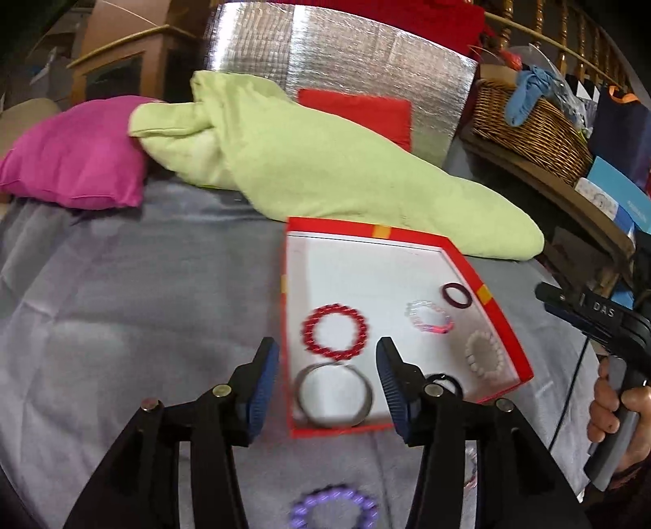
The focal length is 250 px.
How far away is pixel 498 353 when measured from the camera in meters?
0.240

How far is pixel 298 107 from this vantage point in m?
0.344

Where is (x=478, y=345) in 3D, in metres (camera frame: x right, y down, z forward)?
(0.182, 0.078, 0.248)

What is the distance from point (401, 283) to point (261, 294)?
17.3 centimetres

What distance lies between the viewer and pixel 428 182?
0.377m

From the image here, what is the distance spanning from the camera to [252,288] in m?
0.265

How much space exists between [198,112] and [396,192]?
1.116 feet

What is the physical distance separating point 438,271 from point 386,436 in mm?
255

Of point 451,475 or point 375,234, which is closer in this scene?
point 451,475

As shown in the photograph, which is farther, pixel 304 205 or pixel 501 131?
pixel 501 131

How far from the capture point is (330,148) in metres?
0.322

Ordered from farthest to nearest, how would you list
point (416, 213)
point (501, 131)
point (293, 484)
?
point (501, 131) → point (416, 213) → point (293, 484)

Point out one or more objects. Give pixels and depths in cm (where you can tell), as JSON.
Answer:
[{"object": "brown wooden shelf", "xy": [570, 191]}, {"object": "wooden cabinet", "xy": [122, 61]}, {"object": "pink pillow", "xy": [77, 155]}, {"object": "shiny silver board", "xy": [338, 69], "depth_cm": 64.9}, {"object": "woven basket", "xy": [529, 130]}]

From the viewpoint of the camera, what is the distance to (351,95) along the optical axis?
2.303 ft

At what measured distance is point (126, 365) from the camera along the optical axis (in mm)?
160

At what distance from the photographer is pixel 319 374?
203mm

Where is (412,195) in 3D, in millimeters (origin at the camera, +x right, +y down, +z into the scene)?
(142, -136, 372)

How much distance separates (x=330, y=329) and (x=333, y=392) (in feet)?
0.211
